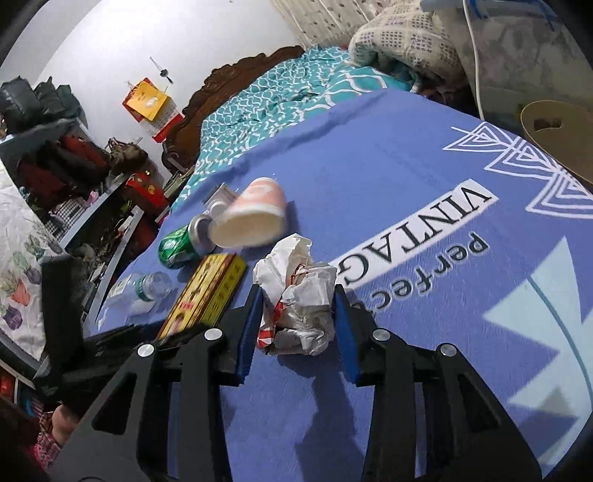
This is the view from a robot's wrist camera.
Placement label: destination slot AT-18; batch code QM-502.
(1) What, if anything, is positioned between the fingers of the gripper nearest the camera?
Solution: A crumpled piece of white paper or wrapper with some red markings is between the gripper's fingers.
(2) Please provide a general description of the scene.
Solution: The photo shows a tilted view of a room in which several discarded-looking items, including a cup, a can, a clear plastic bottle and a crumpled wrapper, lie on a blue printed cloth. Black gripper fingers are visible in the foreground. Behind them are a carved wooden headboard, teal and white patterned fabric, and shelves filled with bags and other belongings.
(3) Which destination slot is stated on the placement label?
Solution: Slot AT-18
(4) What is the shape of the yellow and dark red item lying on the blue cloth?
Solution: It is an elongated rectangular box.
(5) Give the depth of the crumpled white wrapper located at (x=297, y=297) relative to the camera. In mm, please. Leave out the unit.
Solution: 108
